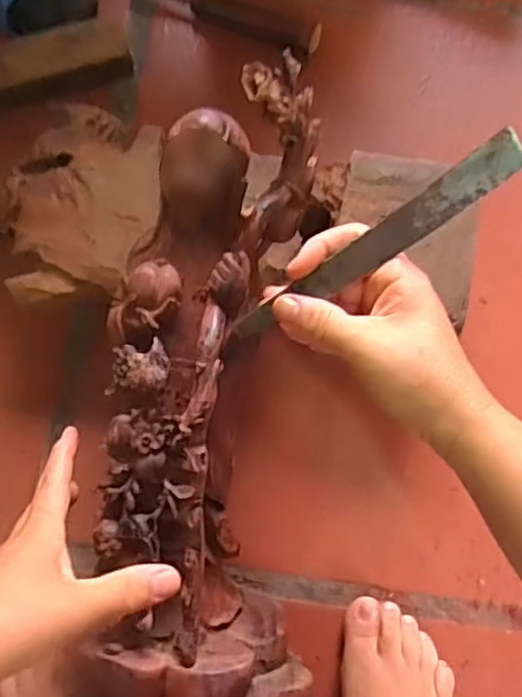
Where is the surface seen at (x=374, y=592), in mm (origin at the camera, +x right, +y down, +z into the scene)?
(88, 188, 516)

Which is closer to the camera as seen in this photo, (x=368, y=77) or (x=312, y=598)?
(x=312, y=598)

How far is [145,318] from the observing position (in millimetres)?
388

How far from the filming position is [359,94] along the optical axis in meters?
0.584

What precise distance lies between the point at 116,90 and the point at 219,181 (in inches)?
9.73

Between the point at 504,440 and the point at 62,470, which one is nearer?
the point at 504,440

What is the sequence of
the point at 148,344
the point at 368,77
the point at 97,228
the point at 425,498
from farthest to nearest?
1. the point at 368,77
2. the point at 425,498
3. the point at 97,228
4. the point at 148,344

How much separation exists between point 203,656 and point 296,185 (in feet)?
0.960

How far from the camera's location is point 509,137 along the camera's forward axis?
32.1 centimetres

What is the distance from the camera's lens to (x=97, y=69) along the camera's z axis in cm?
57.7

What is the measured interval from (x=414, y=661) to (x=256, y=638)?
131mm

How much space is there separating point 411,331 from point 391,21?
39.1cm

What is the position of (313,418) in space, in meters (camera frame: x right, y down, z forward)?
(0.042, 0.056, 0.539)

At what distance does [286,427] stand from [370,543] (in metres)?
0.111

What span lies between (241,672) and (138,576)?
0.106 meters

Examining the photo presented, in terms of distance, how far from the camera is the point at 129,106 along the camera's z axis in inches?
23.06

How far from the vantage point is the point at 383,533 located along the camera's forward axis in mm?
527

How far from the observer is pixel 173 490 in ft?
1.293

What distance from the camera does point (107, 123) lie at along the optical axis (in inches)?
19.47

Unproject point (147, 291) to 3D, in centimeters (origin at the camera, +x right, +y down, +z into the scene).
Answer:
(-6.5, -3.2, 38.6)

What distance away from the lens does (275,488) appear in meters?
0.540

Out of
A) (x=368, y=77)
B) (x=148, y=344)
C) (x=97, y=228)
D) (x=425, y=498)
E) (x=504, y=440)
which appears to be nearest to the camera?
(x=504, y=440)

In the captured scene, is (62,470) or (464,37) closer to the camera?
(62,470)
